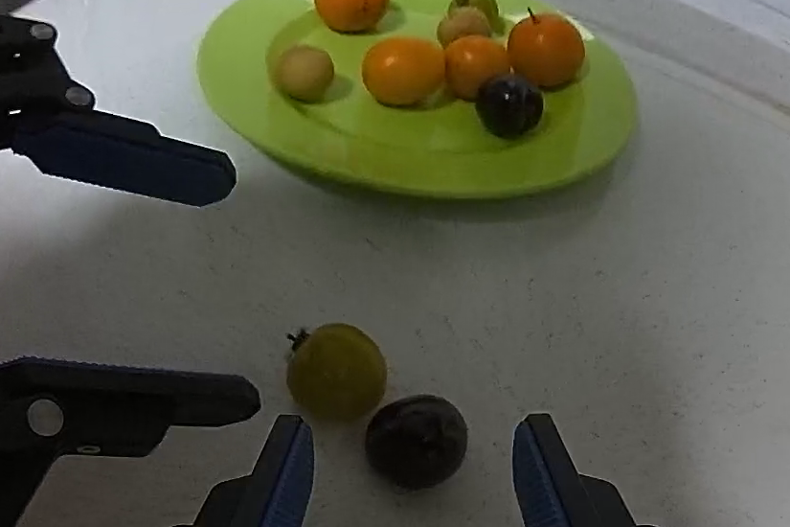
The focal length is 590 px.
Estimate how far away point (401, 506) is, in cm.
15.7
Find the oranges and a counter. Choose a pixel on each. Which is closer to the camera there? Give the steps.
Oranges: pixel (402, 70), depth: about 24.8 cm
Counter: pixel (740, 332), depth: about 21.2 cm
Compare the depths: 21.2 < 24.8
Closer to the camera: counter
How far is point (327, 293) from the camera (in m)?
0.200
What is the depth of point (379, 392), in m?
0.162
